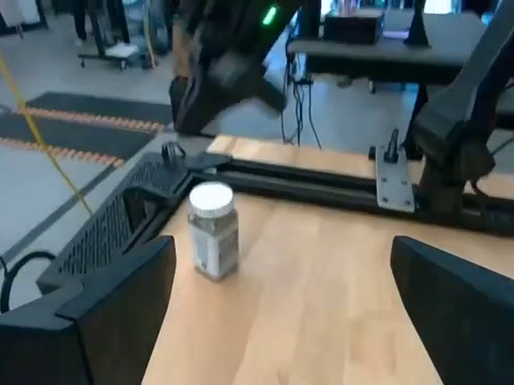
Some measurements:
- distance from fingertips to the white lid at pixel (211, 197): 24.7 cm
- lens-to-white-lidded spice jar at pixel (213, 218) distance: 34.5 cm
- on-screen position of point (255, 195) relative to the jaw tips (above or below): above
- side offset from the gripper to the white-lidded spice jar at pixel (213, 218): 4.8 cm to the left
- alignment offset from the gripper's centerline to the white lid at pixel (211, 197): 5.1 cm to the left, 6.6 cm down
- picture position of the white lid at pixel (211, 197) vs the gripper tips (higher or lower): higher
